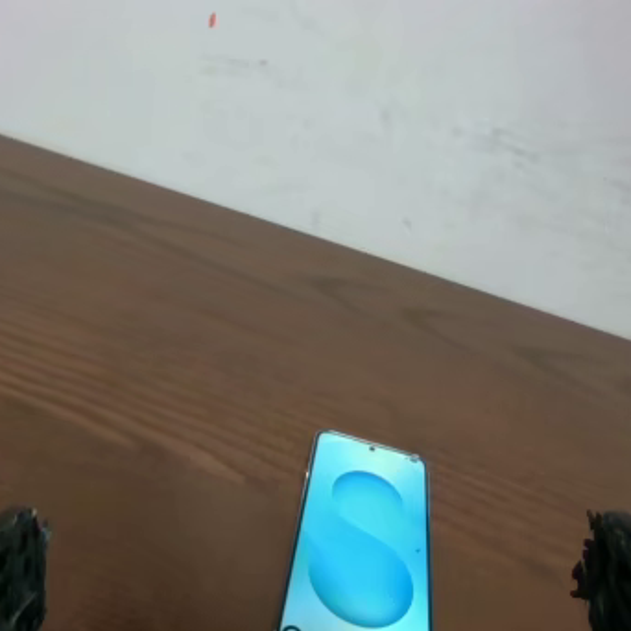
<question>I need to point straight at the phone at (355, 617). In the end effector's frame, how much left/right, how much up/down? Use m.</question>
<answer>right 0.019 m, then down 0.155 m</answer>
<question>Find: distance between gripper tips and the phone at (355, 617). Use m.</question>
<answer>0.190 m</answer>
